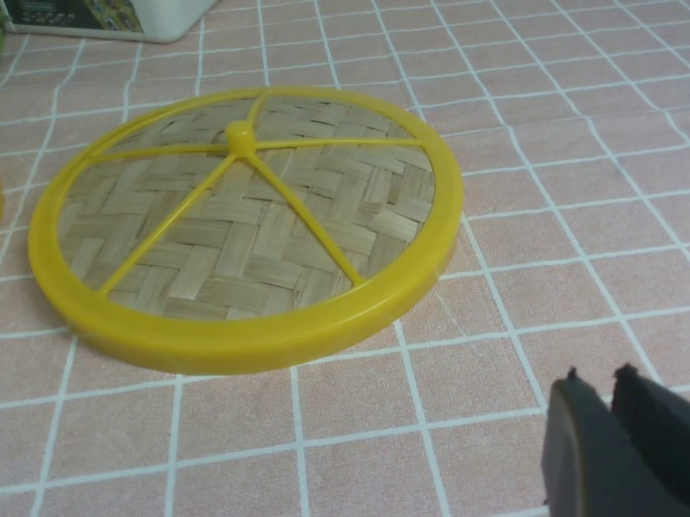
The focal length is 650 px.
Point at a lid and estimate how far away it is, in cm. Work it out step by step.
Pixel: (245, 222)
Endpoints: (33, 272), (462, 189)
Size in the image = sqrt((462 - 33)^2 + (272 - 189)^2) = 437 px
Real size: about 21.3 cm
Distance = focal length * real size / size in the image = 650 * 21.3 / 437 = 31.7 cm
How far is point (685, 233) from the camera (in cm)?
32.7
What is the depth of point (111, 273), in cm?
30.2
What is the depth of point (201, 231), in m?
0.316
